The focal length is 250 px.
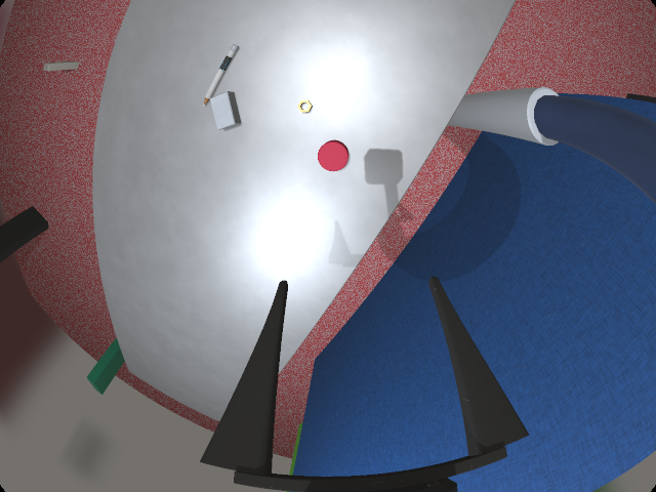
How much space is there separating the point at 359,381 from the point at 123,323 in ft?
2.894

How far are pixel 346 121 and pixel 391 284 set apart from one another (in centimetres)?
83.6

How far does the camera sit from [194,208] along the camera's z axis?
1.288 ft

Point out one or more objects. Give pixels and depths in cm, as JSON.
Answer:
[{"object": "cylinder", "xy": [333, 156], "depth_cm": 30.8}, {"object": "nut", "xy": [300, 106], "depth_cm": 29.5}, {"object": "pen", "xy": [220, 73], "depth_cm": 27.4}, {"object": "block", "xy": [226, 110], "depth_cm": 28.9}]

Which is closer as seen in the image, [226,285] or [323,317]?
[226,285]

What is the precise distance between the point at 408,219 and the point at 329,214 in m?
0.721

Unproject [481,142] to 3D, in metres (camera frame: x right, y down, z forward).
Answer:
(0.573, -0.385, 0.769)

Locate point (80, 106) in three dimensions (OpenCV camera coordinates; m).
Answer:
(-1.517, -0.857, 0.830)

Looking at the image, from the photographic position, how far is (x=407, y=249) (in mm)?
1039

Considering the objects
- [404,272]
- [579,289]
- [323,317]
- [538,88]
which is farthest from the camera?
[323,317]

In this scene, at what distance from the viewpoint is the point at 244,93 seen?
0.296 meters

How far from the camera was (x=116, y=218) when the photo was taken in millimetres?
425

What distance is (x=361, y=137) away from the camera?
0.314 meters

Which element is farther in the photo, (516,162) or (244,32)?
(516,162)

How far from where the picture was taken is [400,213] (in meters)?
1.002

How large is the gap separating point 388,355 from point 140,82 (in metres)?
0.969

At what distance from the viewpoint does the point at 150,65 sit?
0.885 feet

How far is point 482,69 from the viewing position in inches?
26.27
